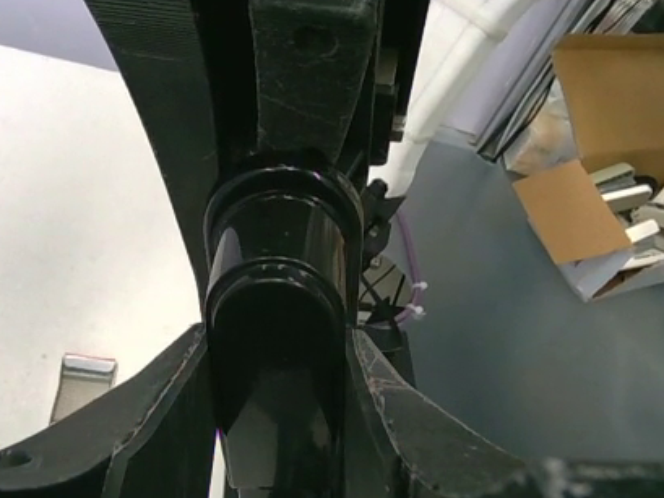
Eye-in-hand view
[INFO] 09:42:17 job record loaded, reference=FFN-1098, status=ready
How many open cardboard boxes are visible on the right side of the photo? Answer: There is one open cardboard box on the right side.
How far is the spot seen at x=276, y=245 away from the spot at pixel x=504, y=325 in centimetres? Round it. Leave out the unit. Answer: 56
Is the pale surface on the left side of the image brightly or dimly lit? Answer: The pale surface on the left is brightly lit.
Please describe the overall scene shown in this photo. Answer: The photo looks down past a large black gripper mechanism that fills the centre of the frame. A pale, flat surface lies to the left, while a grey floor is visible to the right. An open cardboard box holding several light-coloured items sits near the right edge.
Say the depth of the spot at pixel x=25, y=141. Answer in centimetres. Round it. Leave out the unit. Answer: 60
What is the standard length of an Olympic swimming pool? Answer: An Olympic swimming pool is 50 metres long.
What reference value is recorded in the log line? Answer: The recorded reference value is FFN-1098.
